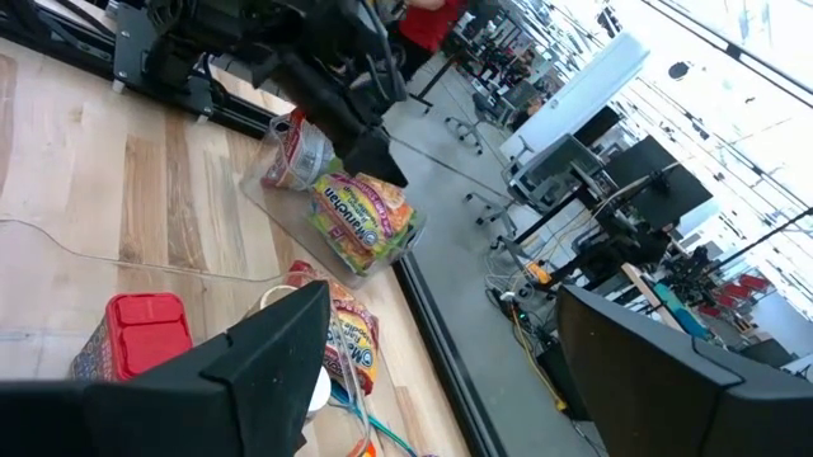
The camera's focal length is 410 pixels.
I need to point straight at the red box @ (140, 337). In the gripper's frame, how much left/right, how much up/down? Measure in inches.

Move the gripper 7.3 inches to the left and 4.1 inches down.

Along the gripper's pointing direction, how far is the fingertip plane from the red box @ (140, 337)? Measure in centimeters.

The red box @ (140, 337) is 13.1 centimeters ahead.

